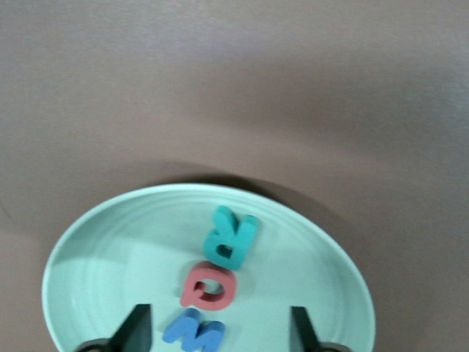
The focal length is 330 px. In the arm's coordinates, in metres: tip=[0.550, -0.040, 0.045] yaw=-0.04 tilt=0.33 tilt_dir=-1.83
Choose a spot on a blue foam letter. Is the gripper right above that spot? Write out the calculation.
Blue foam letter: pixel (228, 243)
Going straight down, the gripper lands at: (229, 279)
Offset right in the image ≈ 0.000 m
Offset up in the image ≈ 0.027 m
Image right, in the arm's axes = (cos(yaw), sin(yaw)) = (cos(-0.04), sin(-0.04)) = (0.999, -0.040)
Image up, in the arm's axes = (-sin(yaw), cos(yaw)) = (0.040, 0.999)
Move = offset right * image right + offset up * image up = 0.000 * (0.999, -0.040) + 0.027 * (0.040, 0.999) = (0.001, 0.027) m
New position = tip + move = (0.550, -0.040) + (0.001, 0.027) = (0.551, -0.013) m
Distance to move = sqrt(0.001^2 + 0.027^2) = 0.027 m
Lined up (within 0.02 m)? 0.027 >= 0.02, so no
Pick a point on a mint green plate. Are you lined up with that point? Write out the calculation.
Mint green plate: pixel (129, 253)
Going straight down, the gripper lands at: (229, 279)
Offset right in the image ≈ -0.063 m
Offset up in the image ≈ 0.014 m
Image right, in the arm's axes = (cos(yaw), sin(yaw)) = (cos(-0.04), sin(-0.04)) = (0.999, -0.040)
Image up, in the arm's axes = (-sin(yaw), cos(yaw)) = (0.040, 0.999)
Move = offset right * image right + offset up * image up = -0.063 * (0.999, -0.040) + 0.014 * (0.040, 0.999) = (-0.062, 0.017) m
New position = tip + move = (0.550, -0.040) + (-0.062, 0.017) = (0.488, -0.023) m
Distance to move = sqrt((-0.062)^2 + 0.017^2) = 0.064 m
Lined up (within 0.02 m)? 0.064 >= 0.02, so no
